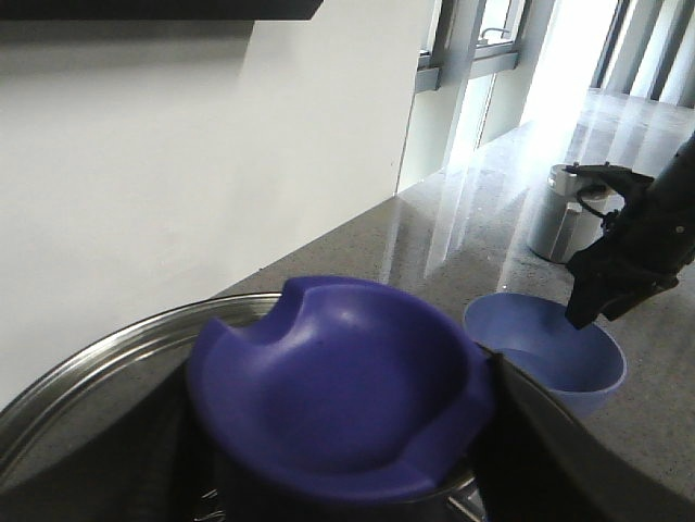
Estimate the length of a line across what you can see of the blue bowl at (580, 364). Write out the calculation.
Actual size ≈ 15.2 cm
Edges: (485, 296), (615, 391)
Apparent size = sqrt((615 - 485)^2 + (391 - 296)^2) = 161 px
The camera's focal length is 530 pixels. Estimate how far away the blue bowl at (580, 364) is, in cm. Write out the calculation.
Depth = focal length * actual size / apparent size = 530 * 15.2 / 161 = 50.0 cm
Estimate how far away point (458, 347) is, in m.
0.109
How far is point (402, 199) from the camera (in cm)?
90.4
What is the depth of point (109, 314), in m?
0.481
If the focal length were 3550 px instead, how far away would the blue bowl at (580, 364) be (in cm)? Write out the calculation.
Depth = focal length * actual size / apparent size = 3550 * 15.2 / 161 = 335.2 cm
